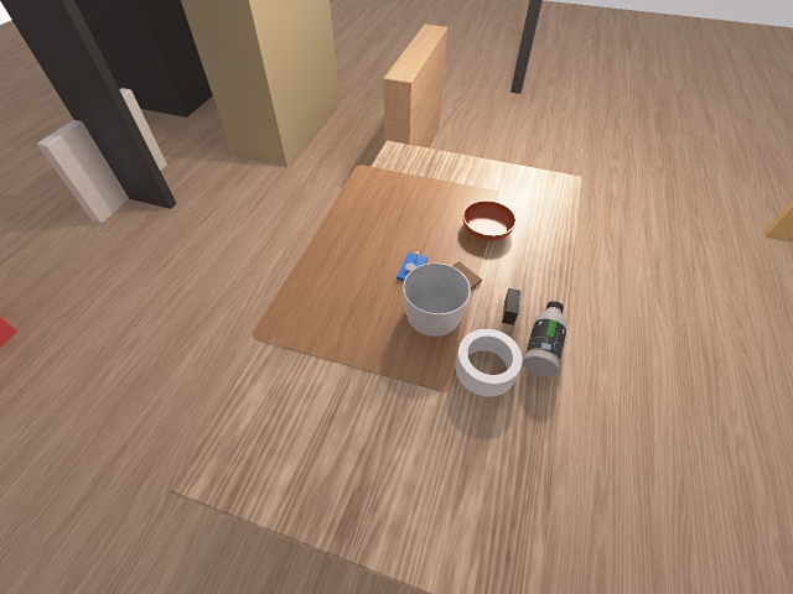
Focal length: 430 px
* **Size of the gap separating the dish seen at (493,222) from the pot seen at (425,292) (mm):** 164
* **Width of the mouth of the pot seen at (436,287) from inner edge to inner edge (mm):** 117
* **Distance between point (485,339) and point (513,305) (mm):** 100
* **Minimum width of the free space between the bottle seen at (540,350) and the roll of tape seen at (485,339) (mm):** 8
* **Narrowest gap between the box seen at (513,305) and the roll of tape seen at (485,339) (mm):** 57
